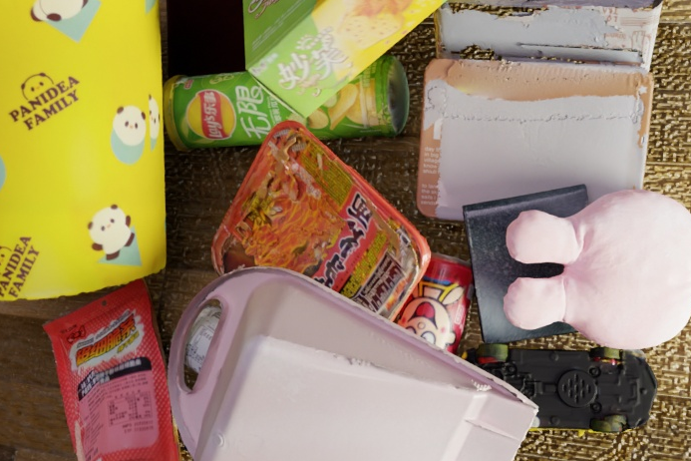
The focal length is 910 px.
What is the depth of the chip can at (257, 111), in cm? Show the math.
Opposite edges: (164, 111), (408, 94)
True size across the view ~ 22.1 cm
Size in the image = sqrt((408 - 164)**2 + (111 - 94)**2) = 245 px
Distance = focal length * true size / size in the image = 910 * 22.1 / 245 = 82.1 cm
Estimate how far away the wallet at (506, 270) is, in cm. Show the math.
Opposite edges: (525, 195), (525, 340)
True size across the view ~ 11.4 cm
Size in the image = 340 - 195 = 145 px
Distance = focal length * true size / size in the image = 910 * 11.4 / 145 = 71.5 cm
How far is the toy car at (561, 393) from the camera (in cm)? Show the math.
Opposite edges: (465, 358), (649, 366)
True size across the view ~ 14.4 cm
Size in the image = sqrt((649 - 465)**2 + (366 - 358)**2) = 184 px
Distance = focal length * true size / size in the image = 910 * 14.4 / 184 = 71.2 cm
